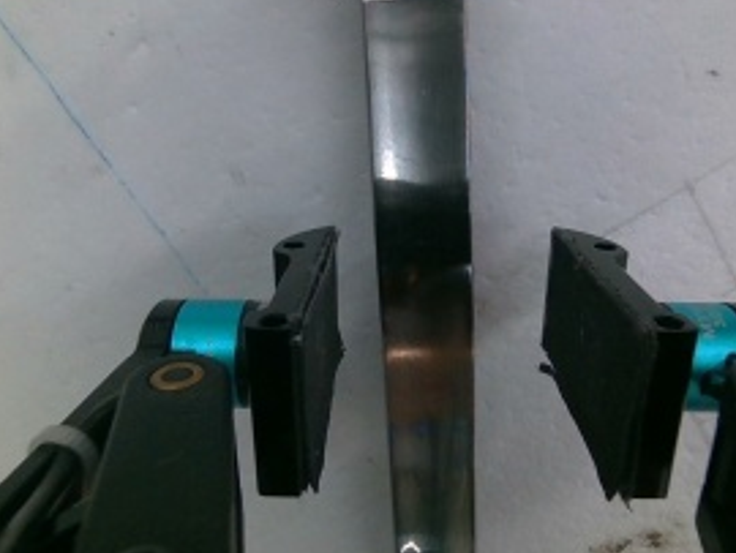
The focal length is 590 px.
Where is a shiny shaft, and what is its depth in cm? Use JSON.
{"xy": [412, 23], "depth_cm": 8.3}
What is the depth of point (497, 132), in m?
0.11
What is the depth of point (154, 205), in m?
0.12
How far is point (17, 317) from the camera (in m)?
0.13
